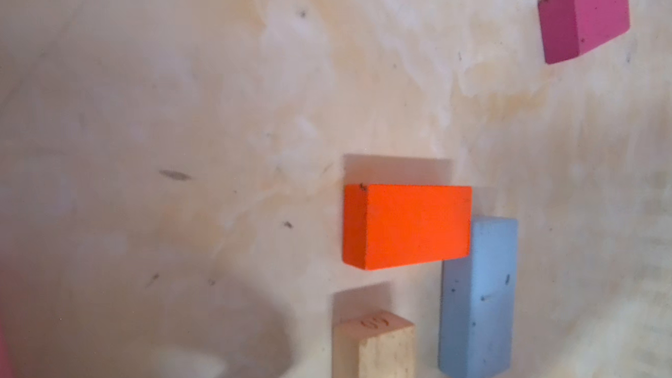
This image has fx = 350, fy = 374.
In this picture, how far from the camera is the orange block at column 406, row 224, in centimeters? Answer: ~11.0 cm
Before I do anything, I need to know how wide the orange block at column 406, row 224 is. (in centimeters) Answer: ~2.4 cm
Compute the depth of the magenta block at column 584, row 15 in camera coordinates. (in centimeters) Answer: ~15.8 cm
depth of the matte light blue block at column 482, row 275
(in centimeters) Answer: ~13.0 cm
